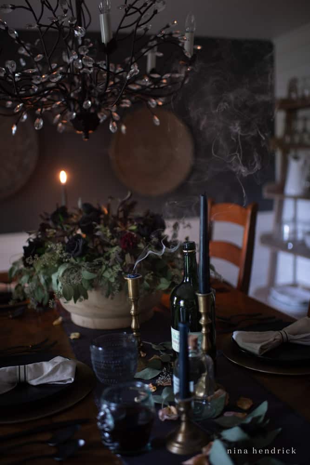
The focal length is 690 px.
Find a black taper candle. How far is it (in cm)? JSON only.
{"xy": [203, 248], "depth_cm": 144.9}
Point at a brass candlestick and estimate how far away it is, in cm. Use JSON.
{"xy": [207, 341], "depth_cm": 147.9}
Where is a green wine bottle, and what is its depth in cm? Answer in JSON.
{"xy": [186, 298], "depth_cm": 163.3}
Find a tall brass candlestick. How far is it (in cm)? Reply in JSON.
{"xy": [134, 305], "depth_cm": 169.8}
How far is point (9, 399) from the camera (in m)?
1.531
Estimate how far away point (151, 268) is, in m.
1.970
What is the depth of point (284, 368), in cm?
166.5
